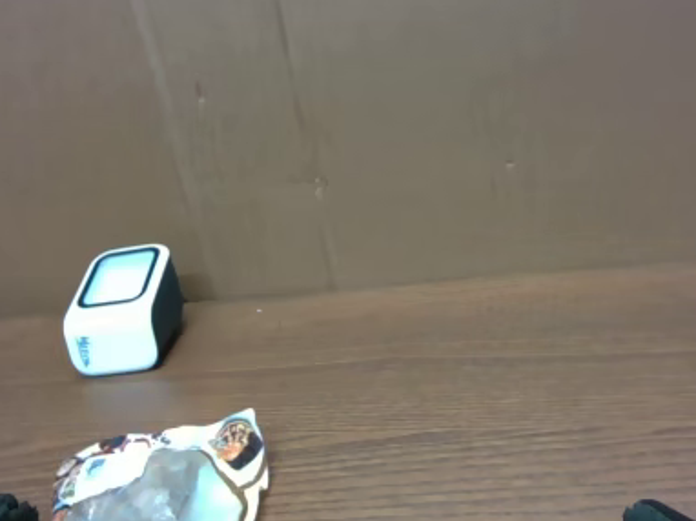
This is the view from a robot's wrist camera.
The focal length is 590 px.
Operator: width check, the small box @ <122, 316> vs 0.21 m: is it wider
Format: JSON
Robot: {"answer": false}
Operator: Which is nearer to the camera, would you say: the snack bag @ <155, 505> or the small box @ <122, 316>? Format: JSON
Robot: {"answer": "snack bag"}
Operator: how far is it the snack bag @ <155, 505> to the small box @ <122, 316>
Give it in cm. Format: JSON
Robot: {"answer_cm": 25}
